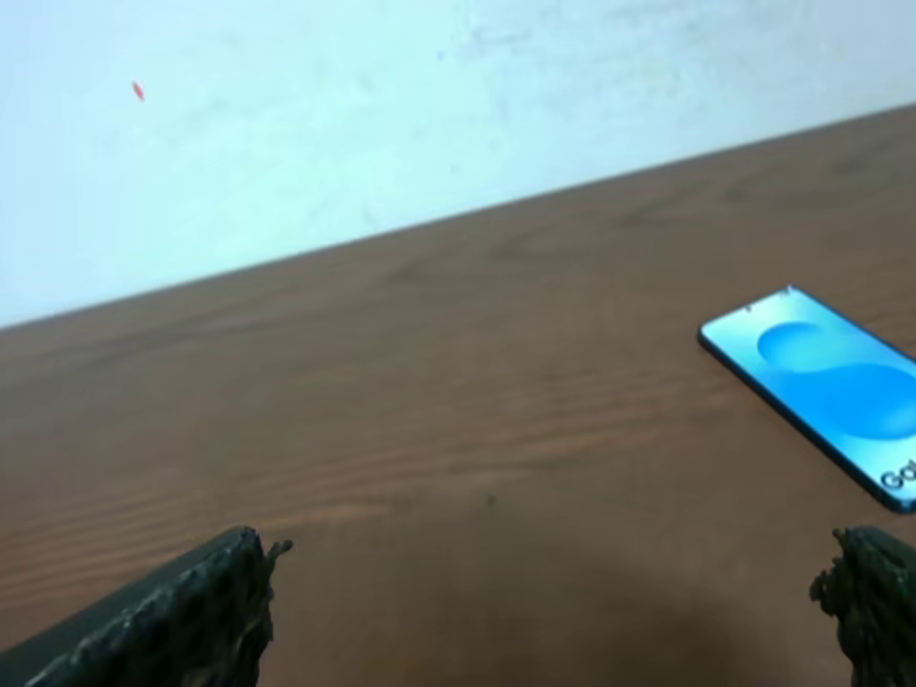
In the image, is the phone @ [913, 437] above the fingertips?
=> yes
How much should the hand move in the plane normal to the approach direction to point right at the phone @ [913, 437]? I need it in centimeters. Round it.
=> right by 17, down by 9
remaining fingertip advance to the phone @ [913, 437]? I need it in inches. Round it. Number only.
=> 6
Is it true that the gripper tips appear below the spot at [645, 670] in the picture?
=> no
